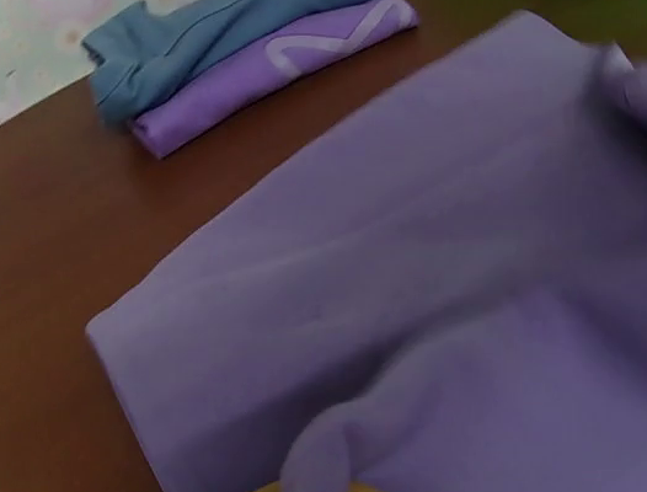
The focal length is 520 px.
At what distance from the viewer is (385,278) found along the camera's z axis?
0.22 meters

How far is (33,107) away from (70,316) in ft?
0.98

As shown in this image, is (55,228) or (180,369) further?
(55,228)

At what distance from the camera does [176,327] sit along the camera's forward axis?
0.772ft

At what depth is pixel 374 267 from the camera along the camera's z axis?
22.9 centimetres

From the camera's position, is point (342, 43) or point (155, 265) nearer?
point (155, 265)

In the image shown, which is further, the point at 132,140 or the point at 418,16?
the point at 418,16

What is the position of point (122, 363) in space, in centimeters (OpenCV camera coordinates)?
(-9.6, 5.6, 23.1)

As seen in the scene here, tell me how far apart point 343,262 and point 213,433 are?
0.309 ft

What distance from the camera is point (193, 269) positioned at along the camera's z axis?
25.9 cm

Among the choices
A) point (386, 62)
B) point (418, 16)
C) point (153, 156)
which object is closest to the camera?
point (153, 156)

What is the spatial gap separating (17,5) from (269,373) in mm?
458

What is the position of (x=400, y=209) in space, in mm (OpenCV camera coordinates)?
(37, -17, 247)

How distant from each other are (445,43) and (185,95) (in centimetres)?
20.3

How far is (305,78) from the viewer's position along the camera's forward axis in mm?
373

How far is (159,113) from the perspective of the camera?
0.32 m

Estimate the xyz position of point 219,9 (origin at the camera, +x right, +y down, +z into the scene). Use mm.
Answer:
(-75, -170, 340)

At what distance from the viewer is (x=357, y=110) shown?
332mm

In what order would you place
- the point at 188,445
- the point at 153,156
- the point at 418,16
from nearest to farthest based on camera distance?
the point at 188,445
the point at 153,156
the point at 418,16

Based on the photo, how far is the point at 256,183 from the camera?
0.30 meters

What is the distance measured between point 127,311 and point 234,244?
2.59 inches

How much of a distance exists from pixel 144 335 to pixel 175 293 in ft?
0.09

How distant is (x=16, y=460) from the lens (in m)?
0.20
